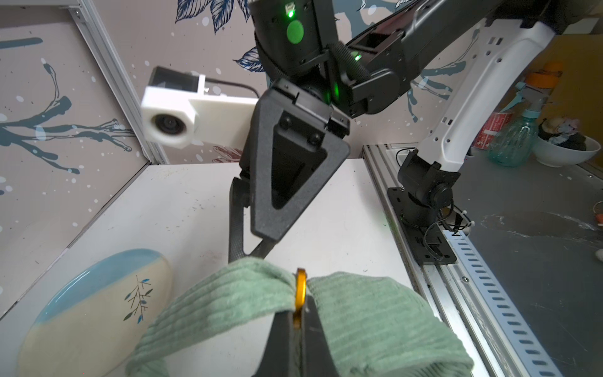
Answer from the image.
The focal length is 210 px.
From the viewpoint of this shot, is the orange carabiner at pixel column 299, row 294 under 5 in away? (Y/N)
Y
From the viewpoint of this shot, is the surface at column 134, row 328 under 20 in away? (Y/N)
Y
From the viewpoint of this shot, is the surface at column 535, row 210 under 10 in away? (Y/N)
N
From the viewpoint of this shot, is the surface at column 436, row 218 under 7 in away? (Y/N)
N
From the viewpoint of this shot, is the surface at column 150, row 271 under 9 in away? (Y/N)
N
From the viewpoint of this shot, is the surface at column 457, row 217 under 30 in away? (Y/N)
Y
